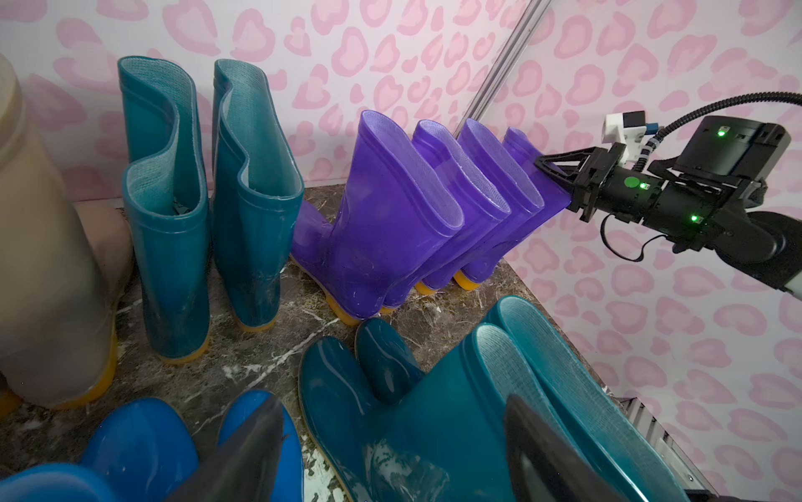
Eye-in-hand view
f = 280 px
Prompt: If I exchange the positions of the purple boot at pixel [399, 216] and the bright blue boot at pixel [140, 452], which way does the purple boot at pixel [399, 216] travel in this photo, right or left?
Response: left

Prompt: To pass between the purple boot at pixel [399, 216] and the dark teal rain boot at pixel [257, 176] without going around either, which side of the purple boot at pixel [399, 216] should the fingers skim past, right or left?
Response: left

